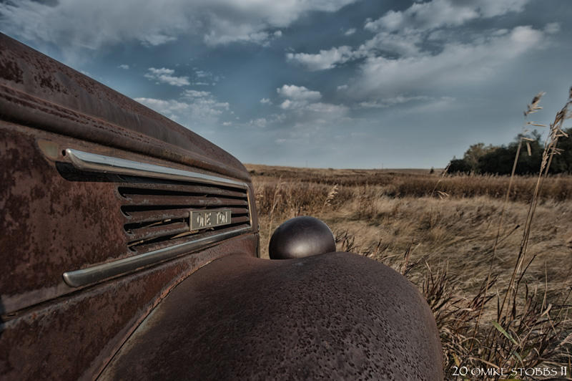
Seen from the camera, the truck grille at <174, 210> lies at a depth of 754 mm.
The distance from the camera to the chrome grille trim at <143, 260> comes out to 628 mm.
